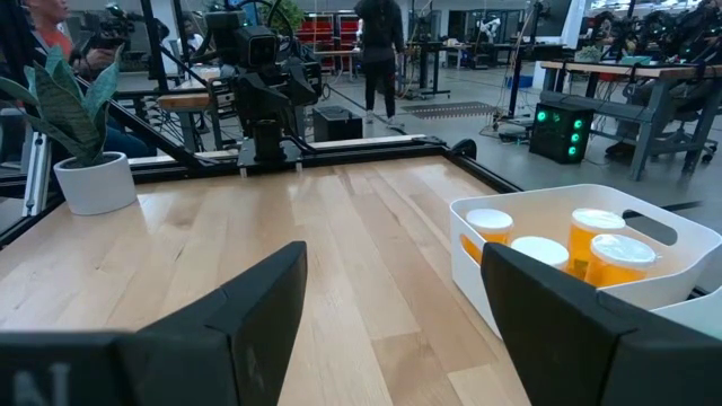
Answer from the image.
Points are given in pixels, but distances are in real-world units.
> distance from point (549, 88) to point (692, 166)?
1.29m
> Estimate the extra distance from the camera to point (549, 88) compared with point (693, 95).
0.80m
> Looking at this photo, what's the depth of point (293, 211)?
0.56m
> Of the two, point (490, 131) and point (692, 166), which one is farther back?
point (490, 131)
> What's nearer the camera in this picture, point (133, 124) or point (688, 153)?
point (133, 124)
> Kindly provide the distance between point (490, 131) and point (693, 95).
1.58m
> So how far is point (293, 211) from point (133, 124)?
0.36m
